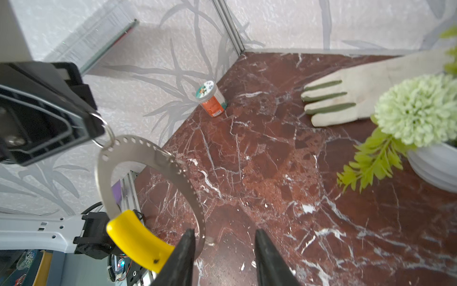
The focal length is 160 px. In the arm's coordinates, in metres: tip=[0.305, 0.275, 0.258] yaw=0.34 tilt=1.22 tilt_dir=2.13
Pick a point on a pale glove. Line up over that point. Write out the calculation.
Pale glove: pixel (348, 91)
Spot straight below the gripper: (299, 268)
Offset right in the picture: about 0.191 m
Offset up in the picture: about 0.283 m
Picture right, in the arm's axes = (cos(yaw), sin(yaw)) = (cos(0.34), sin(0.34)) = (0.943, 0.333)
Picture up, in the arm's axes = (-sin(yaw), cos(yaw)) = (-0.333, 0.943)
Move = offset right * picture right + offset up * picture up = 0.191 * (0.943, 0.333) + 0.283 * (-0.333, 0.943) = (0.086, 0.330) m
Target = tip + move = (0.305, 0.275) + (0.086, 0.330) = (0.391, 0.605) m
Distance to move = sqrt(0.086^2 + 0.330^2) = 0.341 m
Lined up before moving (within 0.02 m)? 0.341 >= 0.02, so no
